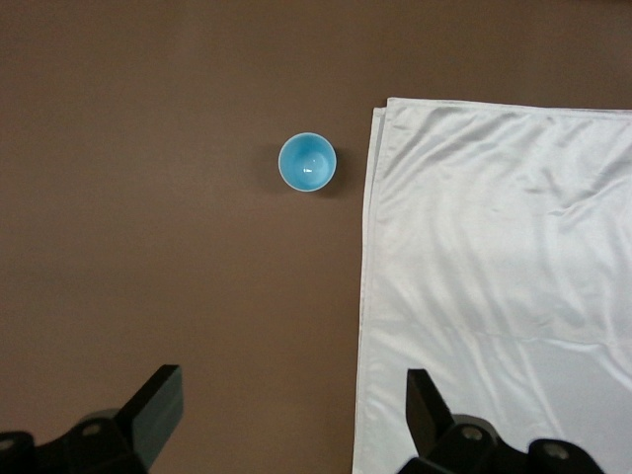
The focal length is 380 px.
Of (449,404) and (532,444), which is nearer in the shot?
(532,444)

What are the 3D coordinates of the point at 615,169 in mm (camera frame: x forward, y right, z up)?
(558, 437, 106)

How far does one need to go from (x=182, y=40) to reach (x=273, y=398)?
0.580 meters

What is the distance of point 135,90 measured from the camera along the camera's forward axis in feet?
1.943

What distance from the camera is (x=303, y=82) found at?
57.8 centimetres

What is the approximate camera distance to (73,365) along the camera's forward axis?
24.85 inches

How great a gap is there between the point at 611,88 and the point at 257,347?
657 millimetres

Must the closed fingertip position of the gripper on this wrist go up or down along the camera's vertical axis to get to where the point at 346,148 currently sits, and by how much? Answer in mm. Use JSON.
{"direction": "up", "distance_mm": 203}

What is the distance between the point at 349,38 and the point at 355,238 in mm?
300

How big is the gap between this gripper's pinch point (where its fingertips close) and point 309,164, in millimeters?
459

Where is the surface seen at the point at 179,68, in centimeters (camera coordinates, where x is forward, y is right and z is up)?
(58.6, -21.5, 26.6)

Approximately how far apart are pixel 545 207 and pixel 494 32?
10.62 inches

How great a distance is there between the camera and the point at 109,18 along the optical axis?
0.585 m

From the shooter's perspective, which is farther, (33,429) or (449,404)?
(33,429)

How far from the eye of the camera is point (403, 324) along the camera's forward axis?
1.959 feet

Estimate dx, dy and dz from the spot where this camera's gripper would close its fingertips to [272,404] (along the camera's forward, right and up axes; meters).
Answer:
(0.456, -0.066, -0.203)

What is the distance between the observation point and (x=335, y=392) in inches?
24.13

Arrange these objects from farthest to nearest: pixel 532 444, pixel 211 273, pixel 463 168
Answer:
pixel 211 273, pixel 463 168, pixel 532 444

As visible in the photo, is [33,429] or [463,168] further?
[33,429]

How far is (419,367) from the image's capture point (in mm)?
601

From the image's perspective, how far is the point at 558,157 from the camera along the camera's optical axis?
0.562 meters

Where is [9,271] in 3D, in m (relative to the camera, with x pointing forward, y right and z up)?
(0.625, -0.510, -0.049)

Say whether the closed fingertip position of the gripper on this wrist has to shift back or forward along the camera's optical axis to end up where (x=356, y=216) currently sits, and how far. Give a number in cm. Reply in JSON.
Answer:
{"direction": "forward", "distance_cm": 42.5}

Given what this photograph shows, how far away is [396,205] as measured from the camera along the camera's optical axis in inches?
22.95

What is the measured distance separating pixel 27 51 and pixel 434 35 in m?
0.629

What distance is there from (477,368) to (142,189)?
598mm

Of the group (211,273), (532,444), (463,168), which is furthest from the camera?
(211,273)
